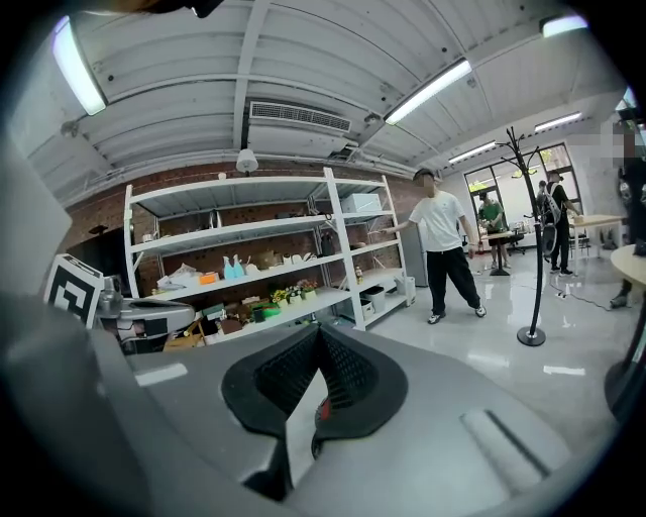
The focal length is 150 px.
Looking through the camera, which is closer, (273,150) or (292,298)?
(292,298)

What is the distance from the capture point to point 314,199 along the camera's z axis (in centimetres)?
206.1

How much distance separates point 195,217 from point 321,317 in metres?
2.025

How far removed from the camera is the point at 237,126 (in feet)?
4.116

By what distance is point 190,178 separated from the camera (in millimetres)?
1406

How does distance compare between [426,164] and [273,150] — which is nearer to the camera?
[273,150]

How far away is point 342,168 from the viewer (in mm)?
2484

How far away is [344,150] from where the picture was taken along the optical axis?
219.1 cm

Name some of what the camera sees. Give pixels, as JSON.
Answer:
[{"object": "vacuum", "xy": [320, 408]}]

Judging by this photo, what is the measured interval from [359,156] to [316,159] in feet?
2.538

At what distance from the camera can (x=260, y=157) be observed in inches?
66.62

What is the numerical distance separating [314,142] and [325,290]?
1935mm

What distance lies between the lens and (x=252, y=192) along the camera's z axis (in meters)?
1.414

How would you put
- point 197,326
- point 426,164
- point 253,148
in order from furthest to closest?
1. point 426,164
2. point 253,148
3. point 197,326

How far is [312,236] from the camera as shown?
2.085 meters

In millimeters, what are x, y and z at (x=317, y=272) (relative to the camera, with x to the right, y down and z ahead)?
(-71, 216, 2072)

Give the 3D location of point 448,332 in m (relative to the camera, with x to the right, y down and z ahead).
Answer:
(1.274, 0.772, 1.178)

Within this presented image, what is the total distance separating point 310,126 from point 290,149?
1.380 feet
